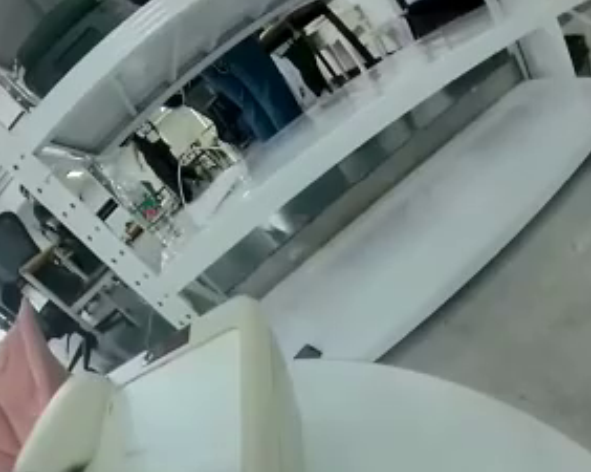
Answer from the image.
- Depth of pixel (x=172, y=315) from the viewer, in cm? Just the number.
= 57.6
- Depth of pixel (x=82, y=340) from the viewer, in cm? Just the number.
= 164.3
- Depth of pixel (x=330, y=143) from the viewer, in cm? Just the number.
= 64.4
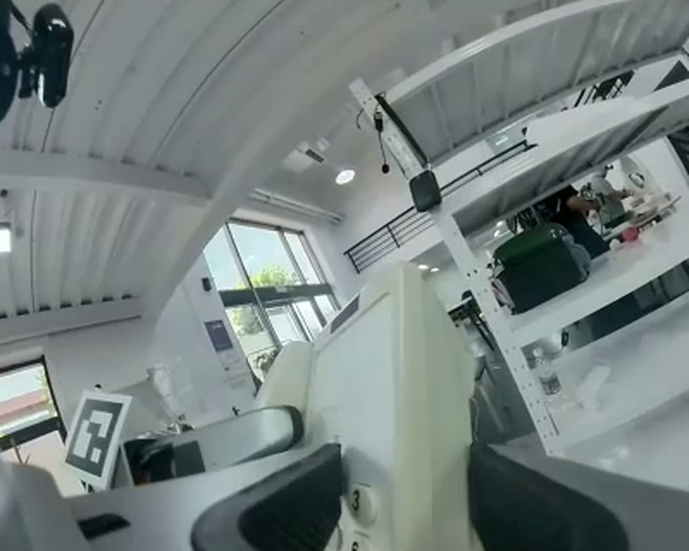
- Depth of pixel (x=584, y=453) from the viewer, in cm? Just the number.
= 70.8
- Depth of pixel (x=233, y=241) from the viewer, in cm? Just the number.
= 540.1
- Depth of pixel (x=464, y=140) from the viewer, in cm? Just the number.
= 120.0
